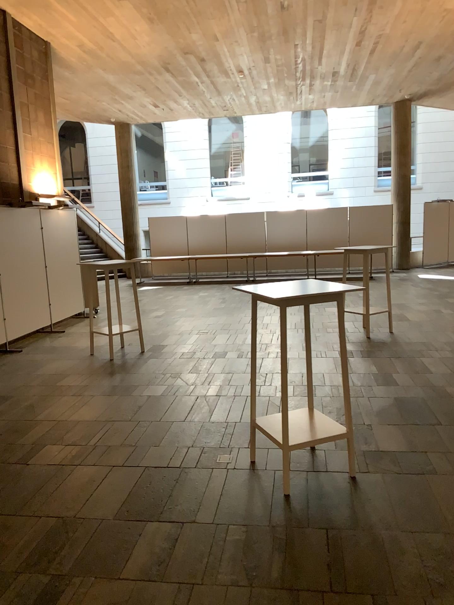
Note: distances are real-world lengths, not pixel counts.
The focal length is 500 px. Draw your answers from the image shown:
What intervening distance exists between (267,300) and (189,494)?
1237 millimetres

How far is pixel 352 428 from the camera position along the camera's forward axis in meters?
3.76

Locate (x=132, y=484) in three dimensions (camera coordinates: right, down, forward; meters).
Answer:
(-0.58, 1.17, 3.11)

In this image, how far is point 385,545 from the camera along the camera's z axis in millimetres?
2428

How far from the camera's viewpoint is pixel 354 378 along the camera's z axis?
16.2 ft

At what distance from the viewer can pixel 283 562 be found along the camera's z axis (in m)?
2.34

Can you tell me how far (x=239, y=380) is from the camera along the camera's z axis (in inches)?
196

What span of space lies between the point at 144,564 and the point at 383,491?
55.1 inches

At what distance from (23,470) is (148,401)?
4.55 feet

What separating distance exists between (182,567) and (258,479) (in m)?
0.88

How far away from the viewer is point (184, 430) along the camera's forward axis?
3902mm

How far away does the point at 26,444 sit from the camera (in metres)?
3.72

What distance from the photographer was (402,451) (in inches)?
133

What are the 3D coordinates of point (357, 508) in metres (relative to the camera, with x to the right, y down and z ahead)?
(0.72, 1.16, 2.75)

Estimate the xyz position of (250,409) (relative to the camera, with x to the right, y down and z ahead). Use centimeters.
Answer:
(16, 73, 326)

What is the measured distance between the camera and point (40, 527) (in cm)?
270
